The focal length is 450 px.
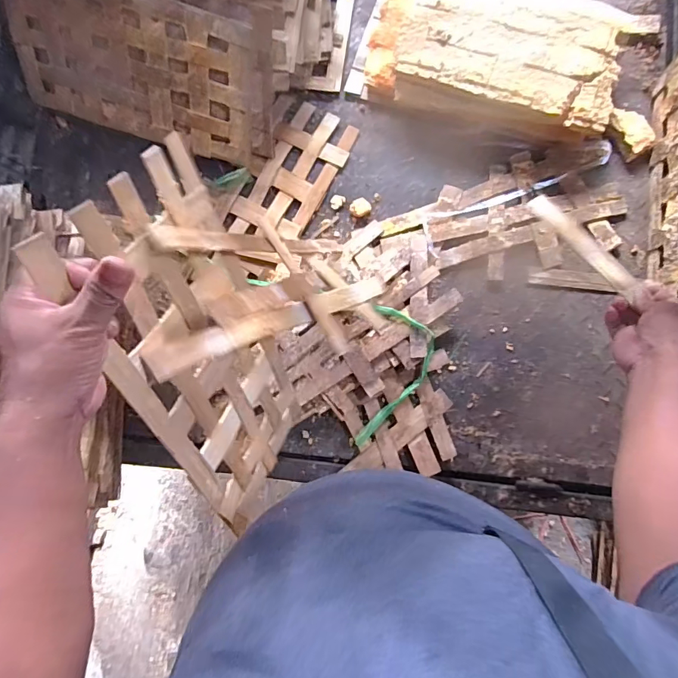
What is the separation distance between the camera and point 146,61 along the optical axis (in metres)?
0.86

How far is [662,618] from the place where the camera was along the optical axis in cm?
22.1

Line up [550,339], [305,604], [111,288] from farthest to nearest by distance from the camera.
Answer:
[550,339] > [111,288] > [305,604]

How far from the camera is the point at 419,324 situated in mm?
774

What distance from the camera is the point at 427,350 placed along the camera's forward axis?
0.76 m

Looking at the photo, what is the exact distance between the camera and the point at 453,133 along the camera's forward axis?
0.87 meters

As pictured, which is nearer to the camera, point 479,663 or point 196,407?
point 479,663

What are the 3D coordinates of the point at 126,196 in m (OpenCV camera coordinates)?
(-0.186, -0.125, 0.436)

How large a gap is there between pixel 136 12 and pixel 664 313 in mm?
923

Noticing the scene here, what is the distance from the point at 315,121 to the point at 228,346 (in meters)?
0.58

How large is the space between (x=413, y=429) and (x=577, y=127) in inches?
23.00

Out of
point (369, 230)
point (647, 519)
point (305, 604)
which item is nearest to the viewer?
point (305, 604)

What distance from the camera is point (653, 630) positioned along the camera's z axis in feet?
0.70

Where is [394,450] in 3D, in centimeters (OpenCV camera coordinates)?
(10.2, 19.3, 76.2)

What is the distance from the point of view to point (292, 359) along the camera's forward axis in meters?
0.82

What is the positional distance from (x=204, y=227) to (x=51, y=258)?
0.19 m

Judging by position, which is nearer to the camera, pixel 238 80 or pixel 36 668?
pixel 36 668

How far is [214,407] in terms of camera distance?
0.57 metres

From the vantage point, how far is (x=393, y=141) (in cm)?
88.3

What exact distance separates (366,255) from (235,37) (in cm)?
40.5

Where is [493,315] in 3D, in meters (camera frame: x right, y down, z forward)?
(0.284, -0.040, 0.794)

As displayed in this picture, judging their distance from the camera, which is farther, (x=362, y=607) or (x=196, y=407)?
(x=196, y=407)

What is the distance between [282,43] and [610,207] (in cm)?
63.3
